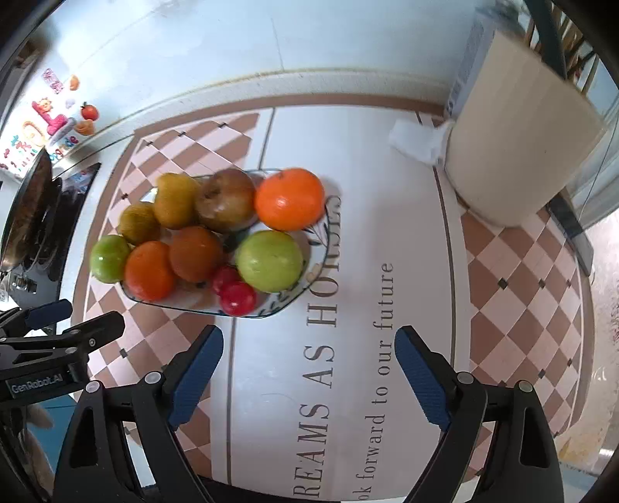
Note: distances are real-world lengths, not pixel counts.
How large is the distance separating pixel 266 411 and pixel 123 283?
221mm

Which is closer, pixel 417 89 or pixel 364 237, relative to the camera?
pixel 364 237

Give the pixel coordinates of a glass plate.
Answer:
[295,288]

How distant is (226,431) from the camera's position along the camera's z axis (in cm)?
19.5

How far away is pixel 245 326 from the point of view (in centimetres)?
22.8

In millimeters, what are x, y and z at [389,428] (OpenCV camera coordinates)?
(80, 163, 183)

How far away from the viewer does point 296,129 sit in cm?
29.8

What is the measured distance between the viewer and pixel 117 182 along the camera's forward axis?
32.1 cm

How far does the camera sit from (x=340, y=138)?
0.936ft

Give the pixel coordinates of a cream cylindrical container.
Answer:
(518, 155)

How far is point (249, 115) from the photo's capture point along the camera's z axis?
32.0cm

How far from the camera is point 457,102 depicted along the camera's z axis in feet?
0.77

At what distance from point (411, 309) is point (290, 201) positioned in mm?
153

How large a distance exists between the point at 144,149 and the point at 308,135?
1.035 ft

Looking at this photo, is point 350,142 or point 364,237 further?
point 350,142

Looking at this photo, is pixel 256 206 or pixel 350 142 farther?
pixel 350 142

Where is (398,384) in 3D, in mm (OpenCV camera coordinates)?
(87, 117, 196)

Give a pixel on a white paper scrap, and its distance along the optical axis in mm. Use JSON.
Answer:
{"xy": [416, 141], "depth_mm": 262}

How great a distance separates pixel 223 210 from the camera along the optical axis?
0.658 feet

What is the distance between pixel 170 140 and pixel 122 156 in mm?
144
